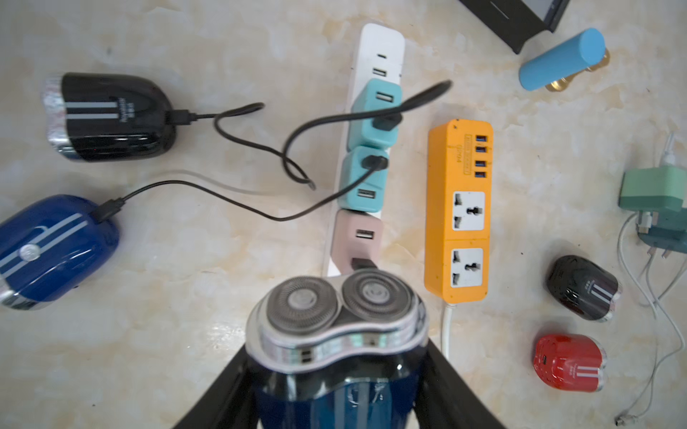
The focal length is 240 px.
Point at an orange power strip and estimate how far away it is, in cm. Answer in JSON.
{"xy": [461, 140], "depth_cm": 21.6}
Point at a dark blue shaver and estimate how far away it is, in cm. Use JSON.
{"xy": [55, 246], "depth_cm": 15.7}
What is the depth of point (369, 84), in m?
0.158
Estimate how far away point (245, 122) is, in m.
0.206
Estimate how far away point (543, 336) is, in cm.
28.5
